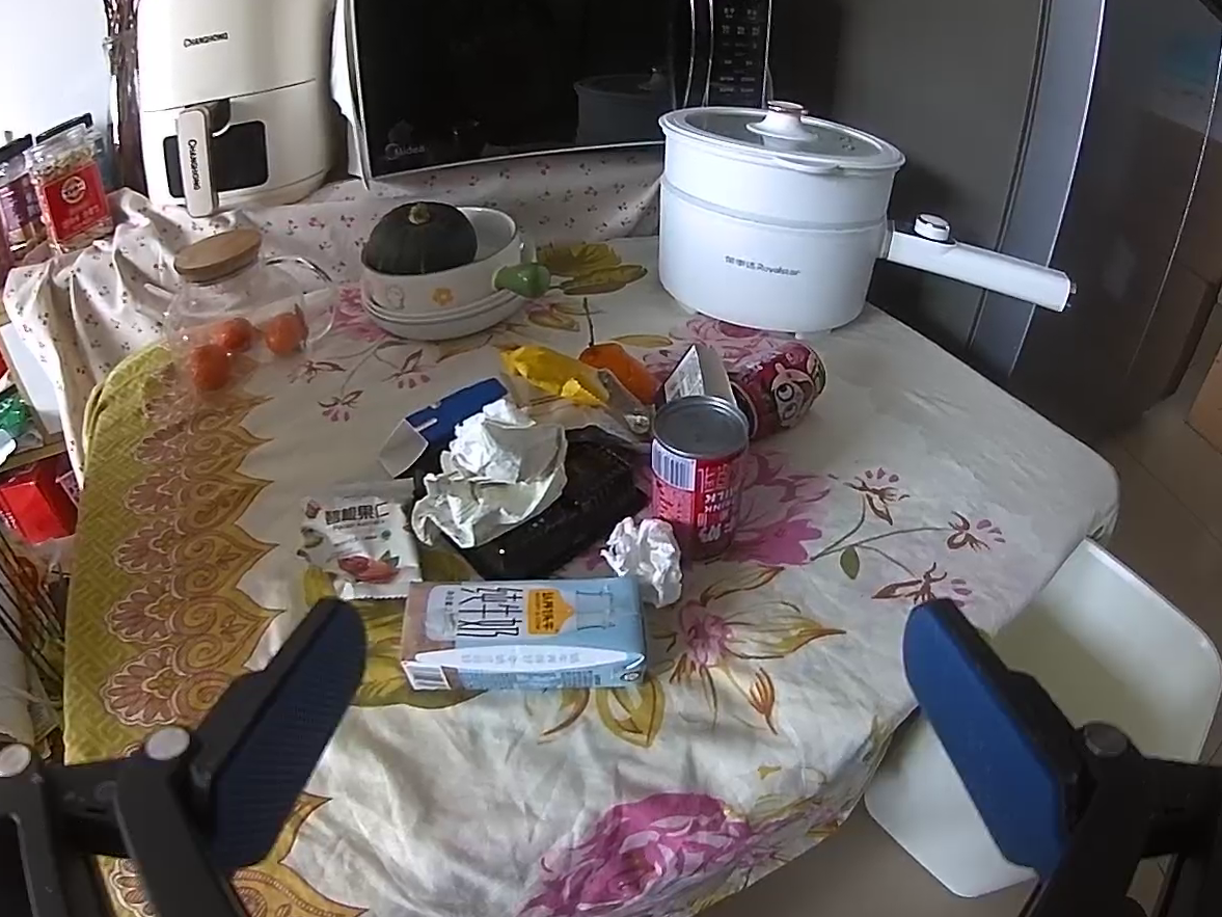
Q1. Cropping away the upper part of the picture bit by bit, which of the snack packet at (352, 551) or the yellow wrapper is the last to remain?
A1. The snack packet.

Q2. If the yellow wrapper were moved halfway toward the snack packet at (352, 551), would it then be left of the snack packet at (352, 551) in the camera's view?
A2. No.

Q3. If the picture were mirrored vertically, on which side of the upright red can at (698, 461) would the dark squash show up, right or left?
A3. Left.

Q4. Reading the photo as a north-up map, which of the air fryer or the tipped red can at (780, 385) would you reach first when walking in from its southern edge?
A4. The tipped red can.

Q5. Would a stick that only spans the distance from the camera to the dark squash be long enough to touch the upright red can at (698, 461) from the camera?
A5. Yes.

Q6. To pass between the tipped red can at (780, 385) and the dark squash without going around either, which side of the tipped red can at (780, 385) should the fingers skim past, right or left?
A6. Left.

